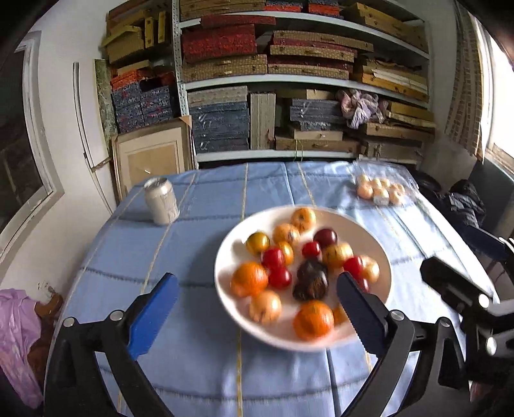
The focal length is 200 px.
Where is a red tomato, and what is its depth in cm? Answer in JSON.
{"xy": [279, 278], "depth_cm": 24.8}
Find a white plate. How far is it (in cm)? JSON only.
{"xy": [279, 333], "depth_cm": 20.0}
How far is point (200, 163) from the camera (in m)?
1.36
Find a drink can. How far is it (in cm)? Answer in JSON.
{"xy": [159, 196], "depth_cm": 35.1}
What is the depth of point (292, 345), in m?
0.17
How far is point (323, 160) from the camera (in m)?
1.31
